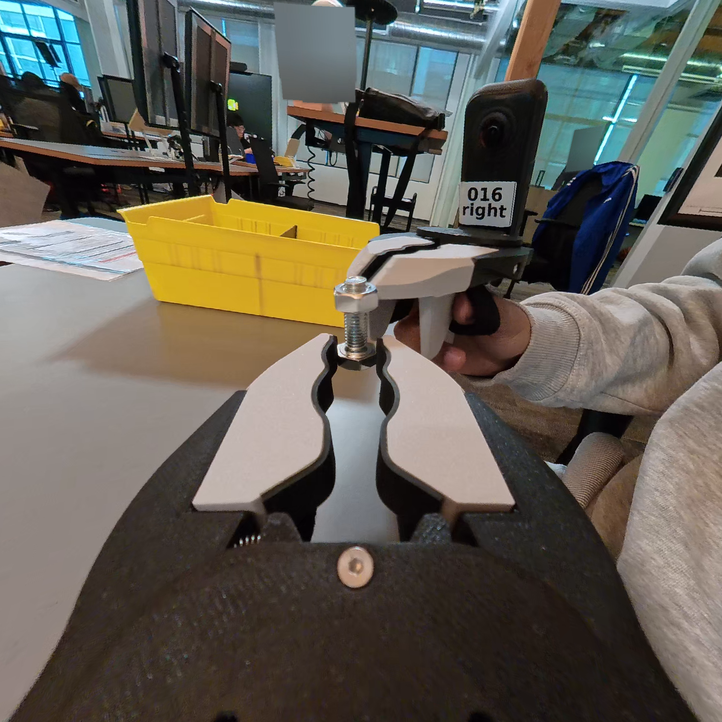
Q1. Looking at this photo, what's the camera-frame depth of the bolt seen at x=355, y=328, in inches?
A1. 4.8 inches

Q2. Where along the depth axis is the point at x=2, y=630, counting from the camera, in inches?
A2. 4.9 inches

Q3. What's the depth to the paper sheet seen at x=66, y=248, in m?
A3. 0.486 meters

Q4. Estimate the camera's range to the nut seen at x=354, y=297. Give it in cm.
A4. 11.3 centimeters

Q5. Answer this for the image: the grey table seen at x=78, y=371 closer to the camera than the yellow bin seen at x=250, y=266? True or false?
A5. true

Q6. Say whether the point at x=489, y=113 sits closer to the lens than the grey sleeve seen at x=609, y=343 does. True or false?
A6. true

